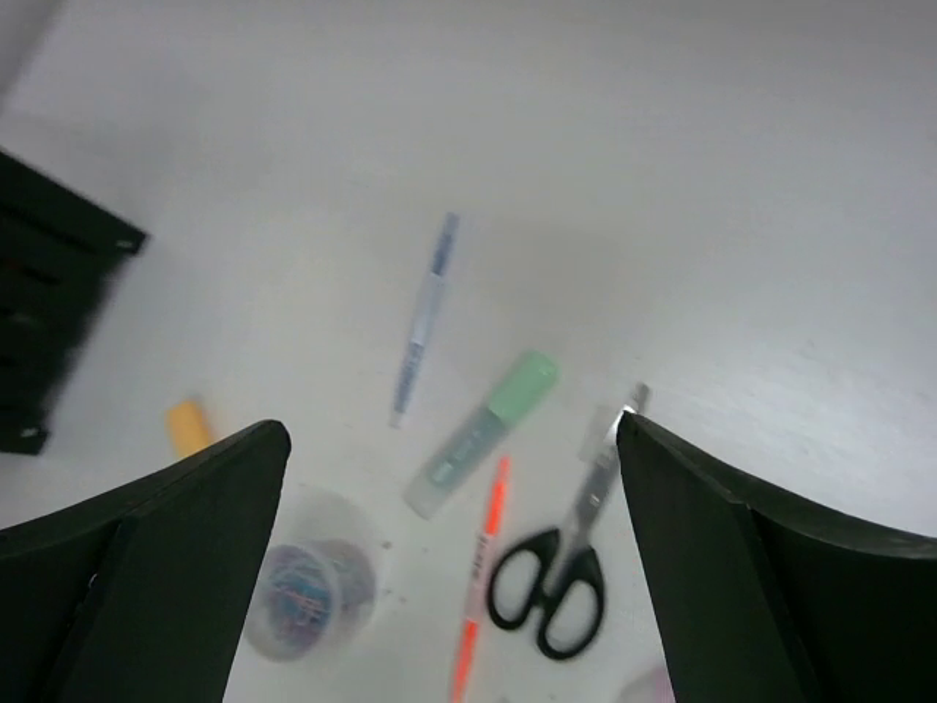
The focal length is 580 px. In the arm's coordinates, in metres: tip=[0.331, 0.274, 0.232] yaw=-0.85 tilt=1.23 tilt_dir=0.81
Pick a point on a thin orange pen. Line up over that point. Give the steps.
Thin orange pen: pixel (483, 560)
Going straight down, the gripper lands at: (551, 502)
Error right in the image ≈ -0.039 m
Error up in the image ≈ -0.031 m
Image right, in the arm's axes = (cos(yaw), sin(yaw)) = (cos(-0.85), sin(-0.85)) = (0.660, -0.751)
Image up, in the arm's axes = (-sin(yaw), cos(yaw)) = (0.751, 0.660)
Move = error right · image right + error up · image up = -0.039 · (0.660, -0.751) + (-0.031) · (0.751, 0.660) = (-0.049, 0.009) m
Goal = tip + move = (0.331, 0.274) + (-0.049, 0.009) = (0.282, 0.283) m
Distance to move = √((-0.049)² + 0.009²) = 0.050 m
Lined up to begin with (within 0.02 m)? 0.050 ≥ 0.02, so no
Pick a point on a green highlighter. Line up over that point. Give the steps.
Green highlighter: pixel (524, 387)
Going straight down, the gripper lands at: (551, 502)
Error right in the image ≈ -0.009 m
Error up in the image ≈ 0.064 m
Image right, in the arm's axes = (cos(yaw), sin(yaw)) = (cos(-0.85), sin(-0.85)) = (0.660, -0.751)
Image up, in the arm's axes = (-sin(yaw), cos(yaw)) = (0.751, 0.660)
Move = error right · image right + error up · image up = -0.009 · (0.660, -0.751) + 0.064 · (0.751, 0.660) = (0.042, 0.049) m
Goal = tip + move = (0.331, 0.274) + (0.042, 0.049) = (0.373, 0.323) m
Distance to move = √(0.042² + 0.049²) = 0.065 m
Lined up to begin with (within 0.02 m)? 0.065 ≥ 0.02, so no
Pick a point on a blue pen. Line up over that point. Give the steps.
Blue pen: pixel (431, 293)
Going straight down, the gripper lands at: (551, 502)
Error right in the image ≈ -0.070 m
Error up in the image ≈ 0.136 m
Image right, in the arm's axes = (cos(yaw), sin(yaw)) = (cos(-0.85), sin(-0.85)) = (0.660, -0.751)
Image up, in the arm's axes = (-sin(yaw), cos(yaw)) = (0.751, 0.660)
Move = error right · image right + error up · image up = -0.070 · (0.660, -0.751) + 0.136 · (0.751, 0.660) = (0.056, 0.142) m
Goal = tip + move = (0.331, 0.274) + (0.056, 0.142) = (0.387, 0.416) m
Distance to move = √(0.056² + 0.142²) = 0.153 m
Lined up to begin with (within 0.02 m)? 0.153 ≥ 0.02, so no
